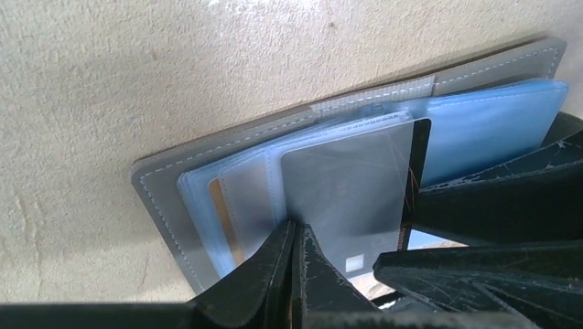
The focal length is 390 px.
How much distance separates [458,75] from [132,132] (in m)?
0.109

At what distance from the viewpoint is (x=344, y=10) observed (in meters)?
0.108

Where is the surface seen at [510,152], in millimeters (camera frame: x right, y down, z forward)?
(91, -5, 157)

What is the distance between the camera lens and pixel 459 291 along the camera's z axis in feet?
0.443

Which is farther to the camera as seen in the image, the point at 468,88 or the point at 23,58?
the point at 468,88

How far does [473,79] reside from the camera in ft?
0.456

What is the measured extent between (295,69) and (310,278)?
2.33 inches

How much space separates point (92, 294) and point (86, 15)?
0.104 metres

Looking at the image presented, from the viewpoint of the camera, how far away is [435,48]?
0.129 metres

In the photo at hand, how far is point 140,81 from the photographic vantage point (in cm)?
10.1

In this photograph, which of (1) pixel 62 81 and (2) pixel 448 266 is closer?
(1) pixel 62 81

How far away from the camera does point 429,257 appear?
0.138m

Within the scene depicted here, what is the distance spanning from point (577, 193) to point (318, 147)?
97 millimetres

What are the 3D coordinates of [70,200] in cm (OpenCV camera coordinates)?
(-6.4, 1.0, 11.7)

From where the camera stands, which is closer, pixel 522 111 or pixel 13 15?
pixel 13 15

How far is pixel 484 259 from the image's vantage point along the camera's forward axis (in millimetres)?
127

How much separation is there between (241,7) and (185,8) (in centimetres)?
1.3

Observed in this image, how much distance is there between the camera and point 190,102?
110 mm

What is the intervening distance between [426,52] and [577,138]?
0.226ft

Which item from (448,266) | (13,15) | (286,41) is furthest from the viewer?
(448,266)

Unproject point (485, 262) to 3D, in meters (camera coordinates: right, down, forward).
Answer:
(0.064, 0.033, 0.126)

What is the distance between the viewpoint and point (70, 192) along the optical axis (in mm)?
115

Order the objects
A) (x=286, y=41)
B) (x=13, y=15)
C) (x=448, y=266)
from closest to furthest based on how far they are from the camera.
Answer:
(x=13, y=15) → (x=286, y=41) → (x=448, y=266)
